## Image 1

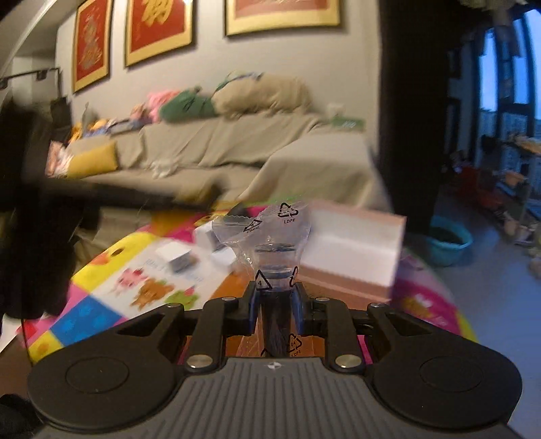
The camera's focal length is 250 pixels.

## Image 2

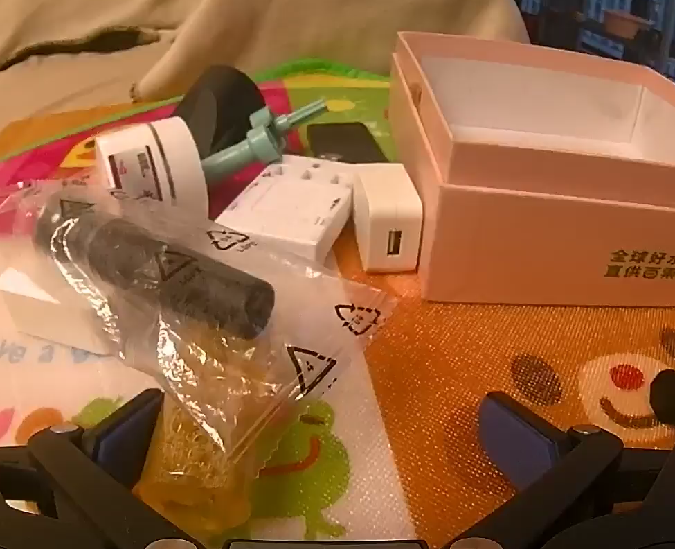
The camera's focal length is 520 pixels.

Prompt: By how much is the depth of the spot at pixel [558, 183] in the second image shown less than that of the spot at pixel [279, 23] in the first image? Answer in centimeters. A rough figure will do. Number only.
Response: 90

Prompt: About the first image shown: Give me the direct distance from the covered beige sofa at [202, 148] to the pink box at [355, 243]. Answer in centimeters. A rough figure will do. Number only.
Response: 111

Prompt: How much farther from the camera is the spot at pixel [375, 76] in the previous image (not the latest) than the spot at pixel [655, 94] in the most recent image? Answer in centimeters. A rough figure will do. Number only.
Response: 39

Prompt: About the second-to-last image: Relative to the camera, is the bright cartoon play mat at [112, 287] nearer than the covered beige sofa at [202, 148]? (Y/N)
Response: Y

